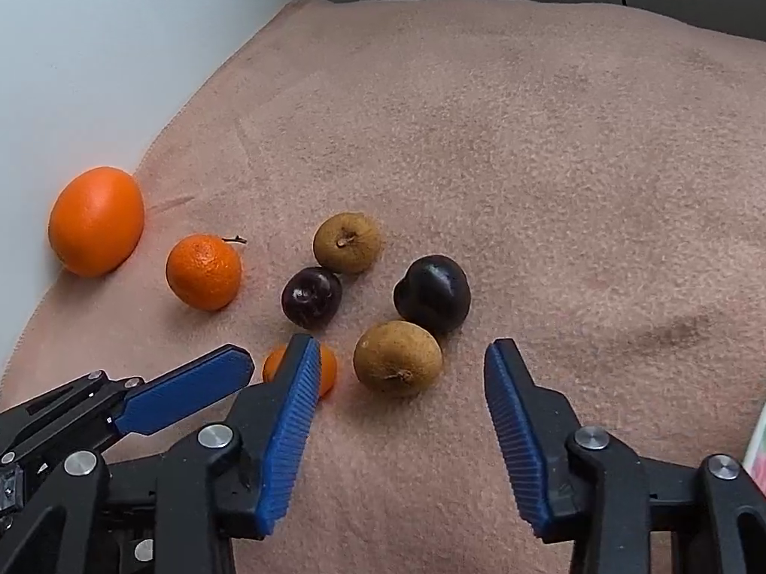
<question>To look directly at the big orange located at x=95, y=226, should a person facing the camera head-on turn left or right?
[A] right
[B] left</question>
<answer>[A] right</answer>
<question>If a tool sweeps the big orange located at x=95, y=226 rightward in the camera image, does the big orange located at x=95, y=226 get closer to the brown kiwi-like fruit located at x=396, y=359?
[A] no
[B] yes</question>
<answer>[B] yes</answer>
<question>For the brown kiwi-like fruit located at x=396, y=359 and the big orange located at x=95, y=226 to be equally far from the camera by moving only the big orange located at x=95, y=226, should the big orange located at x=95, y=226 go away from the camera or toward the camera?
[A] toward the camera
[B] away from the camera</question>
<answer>[A] toward the camera</answer>
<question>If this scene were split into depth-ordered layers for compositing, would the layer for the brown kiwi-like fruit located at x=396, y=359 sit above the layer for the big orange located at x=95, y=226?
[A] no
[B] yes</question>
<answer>[B] yes</answer>
